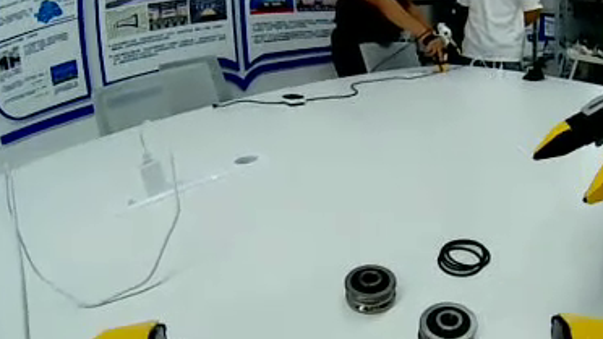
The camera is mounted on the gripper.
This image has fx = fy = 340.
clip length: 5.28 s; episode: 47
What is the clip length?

5.28 s

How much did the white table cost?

The photo can't tell me that.

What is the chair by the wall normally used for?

Sitting on.

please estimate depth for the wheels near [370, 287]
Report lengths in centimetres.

25.5

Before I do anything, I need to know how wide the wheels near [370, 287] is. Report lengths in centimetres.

3.9

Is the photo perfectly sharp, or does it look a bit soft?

It looks a bit soft, with fine details such as the poster text blurred.

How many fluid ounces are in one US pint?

16 fluid ounces.

